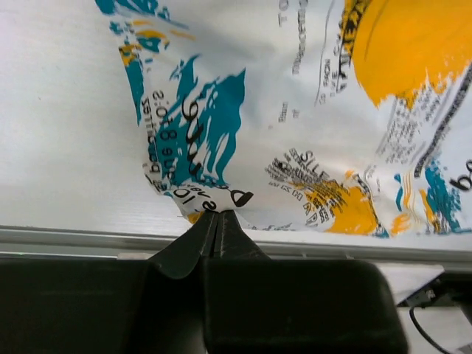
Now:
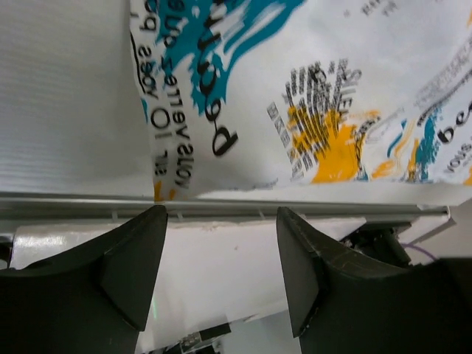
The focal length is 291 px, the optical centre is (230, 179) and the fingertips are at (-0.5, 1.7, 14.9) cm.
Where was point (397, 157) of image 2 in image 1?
[410, 209]
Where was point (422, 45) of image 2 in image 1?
[341, 124]
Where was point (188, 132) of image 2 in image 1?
[207, 194]
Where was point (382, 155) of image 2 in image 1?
[393, 210]
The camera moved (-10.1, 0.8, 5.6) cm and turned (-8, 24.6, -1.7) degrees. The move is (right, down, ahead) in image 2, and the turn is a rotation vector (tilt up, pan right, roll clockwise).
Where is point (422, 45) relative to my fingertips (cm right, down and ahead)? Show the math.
Same point in image 1: (341, 124)
Lens distortion: small
With the camera's turn undone = (341, 124) rotated by (8, -24.6, 1.7) degrees = (214, 87)
Parallax in x = 214 - 422 = -208 px
Pixels from centre = 214 - 230 = -16 px
Depth = (focal length * move right - pixels from centre * move ahead) / parallax = (291 * (-10.1) - (-16) * 5.6) / (-208) = (-2939.1 - (-89.6)) / (-208) = -2849.5 / (-208) = 13.7 cm
Right of the camera: about 9.2 cm
Down from the camera: about -6.4 cm
Offset = (right, down, depth) - fingertips = (9.2, -6.4, 13.7) - (-0.5, 1.7, 14.9) = (9.7, -8.1, -1.2) cm
Between the fingers? no
